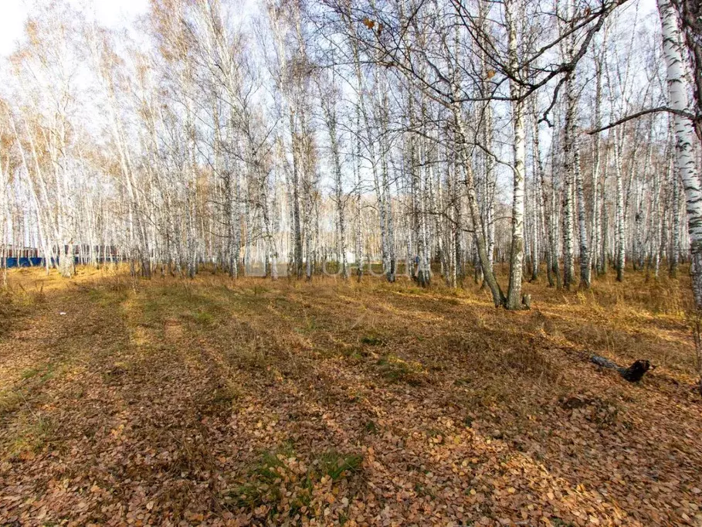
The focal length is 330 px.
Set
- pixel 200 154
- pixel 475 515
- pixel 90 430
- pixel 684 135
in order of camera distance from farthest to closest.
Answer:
pixel 200 154
pixel 684 135
pixel 90 430
pixel 475 515

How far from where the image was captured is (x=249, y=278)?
1558 cm

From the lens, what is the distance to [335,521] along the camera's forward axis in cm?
207

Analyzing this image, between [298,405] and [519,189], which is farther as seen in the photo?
[519,189]

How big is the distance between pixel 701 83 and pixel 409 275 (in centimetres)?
1314

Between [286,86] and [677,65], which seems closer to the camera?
[677,65]

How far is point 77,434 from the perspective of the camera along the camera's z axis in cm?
296

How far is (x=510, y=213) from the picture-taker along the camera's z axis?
2984cm

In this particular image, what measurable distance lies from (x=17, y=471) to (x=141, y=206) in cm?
1856

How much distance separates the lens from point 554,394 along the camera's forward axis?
3.59 metres

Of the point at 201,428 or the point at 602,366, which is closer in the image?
the point at 201,428

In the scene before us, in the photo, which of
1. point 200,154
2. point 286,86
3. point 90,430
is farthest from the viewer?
point 200,154

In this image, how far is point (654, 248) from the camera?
77.8ft

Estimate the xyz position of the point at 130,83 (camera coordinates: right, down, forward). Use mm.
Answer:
(-10977, -8912, 16077)

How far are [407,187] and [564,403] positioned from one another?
14.5 metres

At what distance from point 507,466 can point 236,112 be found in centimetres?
1470

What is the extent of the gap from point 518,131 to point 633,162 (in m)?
13.6

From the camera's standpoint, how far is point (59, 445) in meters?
2.79

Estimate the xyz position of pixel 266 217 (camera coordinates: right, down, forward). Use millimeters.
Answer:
(-3374, -1818, 12994)

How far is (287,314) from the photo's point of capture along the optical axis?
25.2ft

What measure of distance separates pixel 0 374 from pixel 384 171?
12744 millimetres

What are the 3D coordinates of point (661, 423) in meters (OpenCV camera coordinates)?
(2.75, 1.42, 3.05)

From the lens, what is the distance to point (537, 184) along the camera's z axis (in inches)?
662
